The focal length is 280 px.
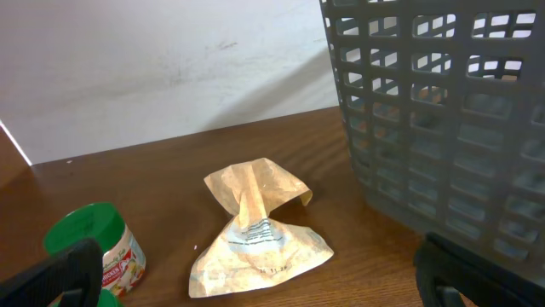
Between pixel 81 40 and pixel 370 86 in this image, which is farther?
pixel 81 40

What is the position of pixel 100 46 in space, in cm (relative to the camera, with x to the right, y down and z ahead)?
(-33.6, -20.9, 53.2)

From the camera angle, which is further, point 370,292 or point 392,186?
point 392,186

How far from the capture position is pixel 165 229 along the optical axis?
0.369 m

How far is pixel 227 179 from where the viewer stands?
330 millimetres

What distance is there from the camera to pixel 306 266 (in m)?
0.267

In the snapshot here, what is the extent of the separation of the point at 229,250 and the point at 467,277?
21.9cm

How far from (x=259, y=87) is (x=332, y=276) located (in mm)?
425

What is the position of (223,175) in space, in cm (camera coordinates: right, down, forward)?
(-6.1, 2.5, 33.6)

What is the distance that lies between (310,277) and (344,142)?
0.872ft

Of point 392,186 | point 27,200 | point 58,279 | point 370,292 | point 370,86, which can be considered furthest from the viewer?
point 27,200

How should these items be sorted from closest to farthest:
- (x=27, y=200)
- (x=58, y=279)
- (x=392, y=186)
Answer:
(x=58, y=279)
(x=392, y=186)
(x=27, y=200)

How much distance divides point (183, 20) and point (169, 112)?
193 millimetres

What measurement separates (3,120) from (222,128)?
0.467m

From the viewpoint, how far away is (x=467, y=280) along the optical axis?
70 mm

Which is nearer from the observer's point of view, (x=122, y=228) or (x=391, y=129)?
(x=391, y=129)

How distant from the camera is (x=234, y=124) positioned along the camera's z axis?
62.9 centimetres

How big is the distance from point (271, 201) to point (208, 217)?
0.351 ft

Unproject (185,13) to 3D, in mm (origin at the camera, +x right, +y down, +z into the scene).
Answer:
(-166, -264, 514)

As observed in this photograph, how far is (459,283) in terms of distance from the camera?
0.073 meters

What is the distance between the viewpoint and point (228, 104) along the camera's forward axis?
60.6cm

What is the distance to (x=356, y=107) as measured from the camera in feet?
0.839

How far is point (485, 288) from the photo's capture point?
6.5 cm
